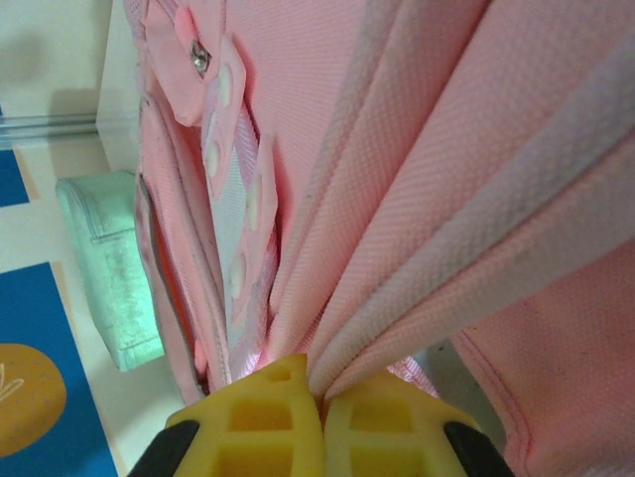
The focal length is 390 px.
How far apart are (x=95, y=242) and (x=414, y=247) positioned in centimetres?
48.4

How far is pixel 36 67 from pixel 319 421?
70.1 centimetres

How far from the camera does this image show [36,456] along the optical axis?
588mm

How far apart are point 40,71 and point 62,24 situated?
4.22 inches

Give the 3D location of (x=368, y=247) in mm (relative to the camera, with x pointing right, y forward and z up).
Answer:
(10, 71, -2)

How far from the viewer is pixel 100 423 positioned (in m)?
0.640

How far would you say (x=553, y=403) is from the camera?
0.097 meters

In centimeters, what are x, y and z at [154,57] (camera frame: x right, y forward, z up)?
(-9.9, 23.8, 11.1)

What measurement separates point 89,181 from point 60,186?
0.307ft

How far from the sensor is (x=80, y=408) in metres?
0.631

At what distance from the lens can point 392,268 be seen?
0.219 feet

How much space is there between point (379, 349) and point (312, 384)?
0.017 meters

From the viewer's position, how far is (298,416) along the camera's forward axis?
6.6 centimetres

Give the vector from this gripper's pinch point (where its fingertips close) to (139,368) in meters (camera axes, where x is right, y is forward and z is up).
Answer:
(-0.314, 0.595, -0.200)

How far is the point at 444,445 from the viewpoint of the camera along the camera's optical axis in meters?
0.058

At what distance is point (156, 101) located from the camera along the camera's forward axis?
256mm

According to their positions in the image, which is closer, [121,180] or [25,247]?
[121,180]

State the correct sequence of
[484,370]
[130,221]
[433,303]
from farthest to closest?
[130,221] > [484,370] > [433,303]

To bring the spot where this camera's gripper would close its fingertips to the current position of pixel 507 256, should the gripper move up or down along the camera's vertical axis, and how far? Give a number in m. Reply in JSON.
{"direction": "up", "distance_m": 0.031}

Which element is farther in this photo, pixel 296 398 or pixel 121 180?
pixel 121 180

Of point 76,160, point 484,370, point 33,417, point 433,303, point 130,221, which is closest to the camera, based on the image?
point 433,303

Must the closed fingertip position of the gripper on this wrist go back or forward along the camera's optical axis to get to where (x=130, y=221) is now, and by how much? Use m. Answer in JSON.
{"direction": "forward", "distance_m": 0.385}

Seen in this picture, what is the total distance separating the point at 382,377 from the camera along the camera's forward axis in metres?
0.080

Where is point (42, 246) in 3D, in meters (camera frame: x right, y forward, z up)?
(-0.466, 0.660, -0.017)

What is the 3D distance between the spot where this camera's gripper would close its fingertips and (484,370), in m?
0.049

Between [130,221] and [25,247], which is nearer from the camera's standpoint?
[130,221]
